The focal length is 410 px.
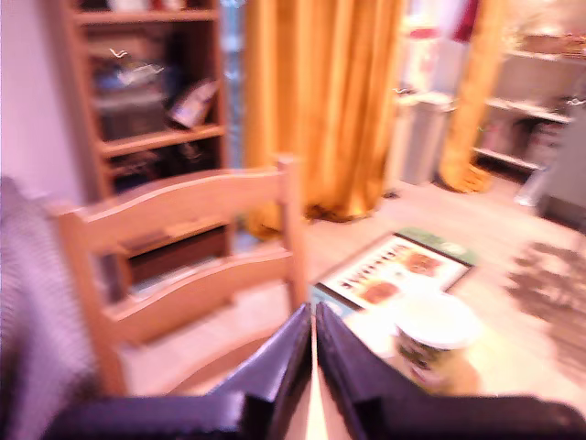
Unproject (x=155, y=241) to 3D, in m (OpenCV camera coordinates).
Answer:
(-0.446, 0.057, 1.315)

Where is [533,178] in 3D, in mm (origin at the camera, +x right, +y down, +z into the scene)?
(1460, -279, 2555)

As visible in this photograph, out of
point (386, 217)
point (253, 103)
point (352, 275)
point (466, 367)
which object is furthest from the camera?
point (386, 217)

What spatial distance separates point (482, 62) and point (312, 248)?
1.413 meters

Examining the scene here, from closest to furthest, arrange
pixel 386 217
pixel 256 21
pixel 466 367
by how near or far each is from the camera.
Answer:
pixel 466 367 → pixel 256 21 → pixel 386 217

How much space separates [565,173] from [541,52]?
794mm

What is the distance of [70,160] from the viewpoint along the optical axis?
122.7 cm

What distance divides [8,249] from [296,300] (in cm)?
51.0

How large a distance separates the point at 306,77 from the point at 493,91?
159.0 cm

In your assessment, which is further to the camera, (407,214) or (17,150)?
(407,214)

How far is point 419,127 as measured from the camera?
2453 mm

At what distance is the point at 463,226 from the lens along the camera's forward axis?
2.202m

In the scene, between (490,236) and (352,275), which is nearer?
(352,275)

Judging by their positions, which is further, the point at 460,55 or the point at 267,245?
the point at 460,55

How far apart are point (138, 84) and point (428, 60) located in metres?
1.789

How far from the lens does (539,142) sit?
252.7 cm

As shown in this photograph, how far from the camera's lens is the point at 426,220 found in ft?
7.367

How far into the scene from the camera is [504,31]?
222.4 cm

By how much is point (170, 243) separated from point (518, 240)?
1.707 metres

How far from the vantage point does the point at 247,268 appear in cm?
61.4

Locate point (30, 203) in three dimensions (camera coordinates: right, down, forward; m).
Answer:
(-0.562, -0.044, 0.882)

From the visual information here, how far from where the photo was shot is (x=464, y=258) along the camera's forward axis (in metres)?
1.927

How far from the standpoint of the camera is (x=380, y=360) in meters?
0.089
